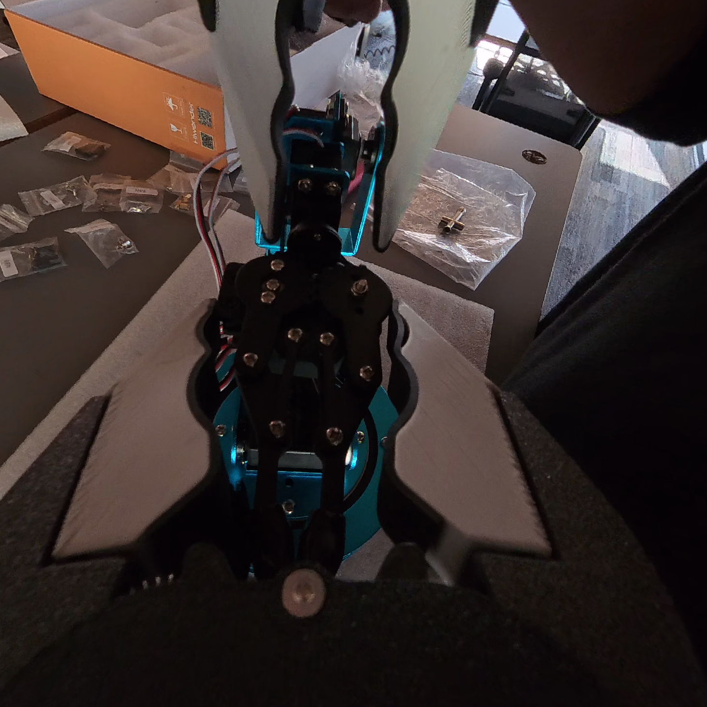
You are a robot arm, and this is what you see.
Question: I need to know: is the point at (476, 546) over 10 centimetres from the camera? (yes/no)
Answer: no

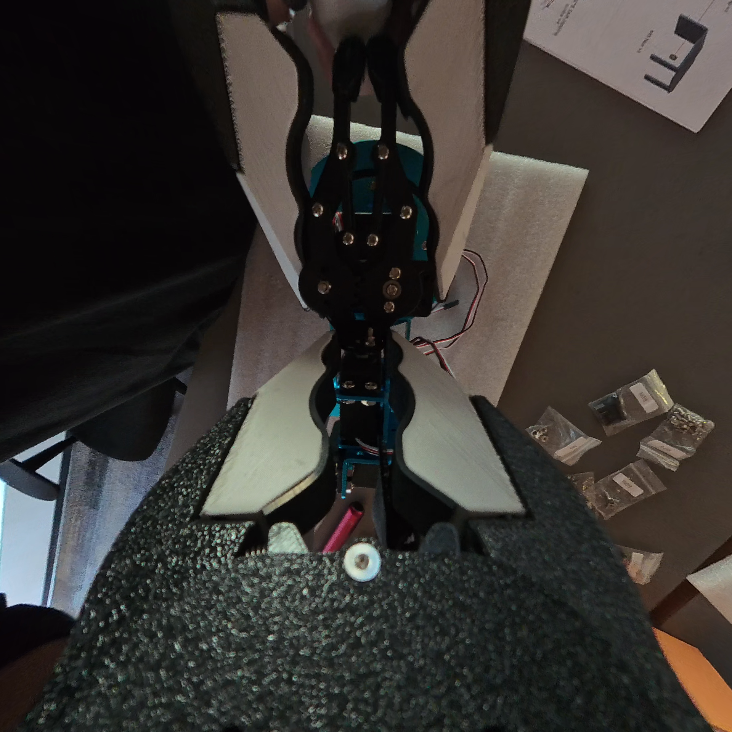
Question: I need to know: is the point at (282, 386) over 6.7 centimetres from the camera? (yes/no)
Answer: yes

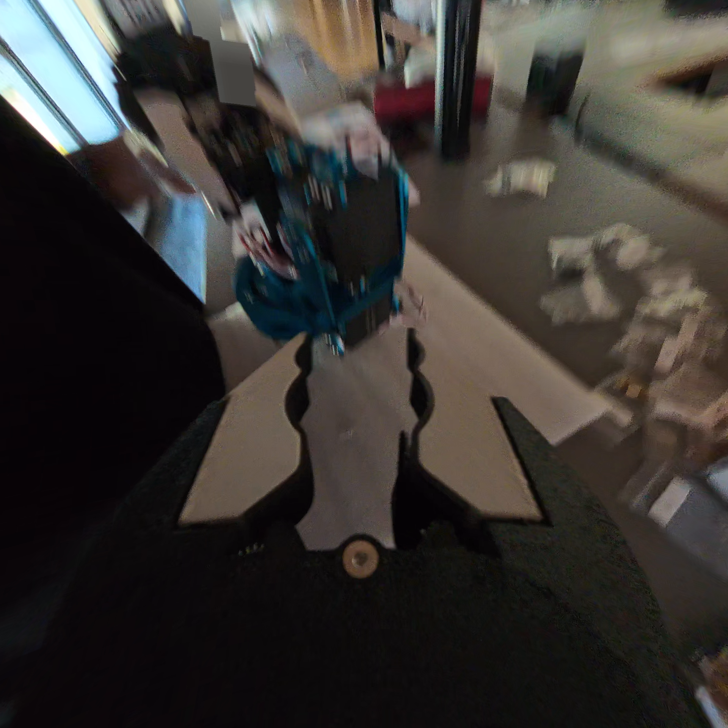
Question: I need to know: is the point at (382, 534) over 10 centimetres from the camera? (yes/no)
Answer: yes

